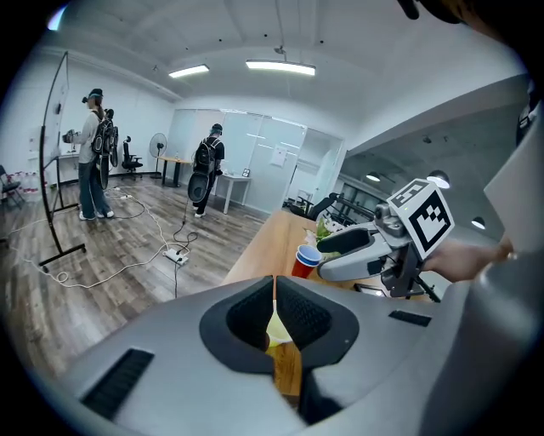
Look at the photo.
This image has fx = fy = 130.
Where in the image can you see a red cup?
(300, 270)
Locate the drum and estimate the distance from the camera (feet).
I don't see any drum in this image.
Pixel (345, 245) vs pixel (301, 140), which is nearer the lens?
Pixel (345, 245) is closer.
